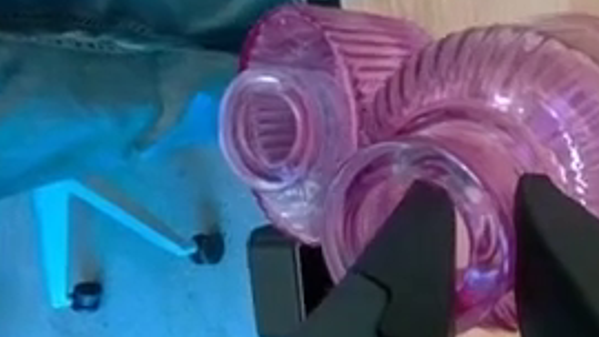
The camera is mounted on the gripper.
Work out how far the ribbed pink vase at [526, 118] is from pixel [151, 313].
As the crow flies, the ribbed pink vase at [526, 118] to pixel [151, 313] is 153.8cm.
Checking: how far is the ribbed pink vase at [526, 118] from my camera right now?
In camera coordinates, the ribbed pink vase at [526, 118] has a depth of 11.8cm.
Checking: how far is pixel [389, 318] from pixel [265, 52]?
Straight-line distance, pixel [389, 318] to pixel [265, 52]: 14.5cm.
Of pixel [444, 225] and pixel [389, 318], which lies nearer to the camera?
Comparing pixel [444, 225] and pixel [389, 318], the smaller distance from the camera belongs to pixel [389, 318].
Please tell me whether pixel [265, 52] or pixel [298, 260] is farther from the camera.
Given pixel [265, 52] and pixel [298, 260], the farther one from the lens is pixel [298, 260].
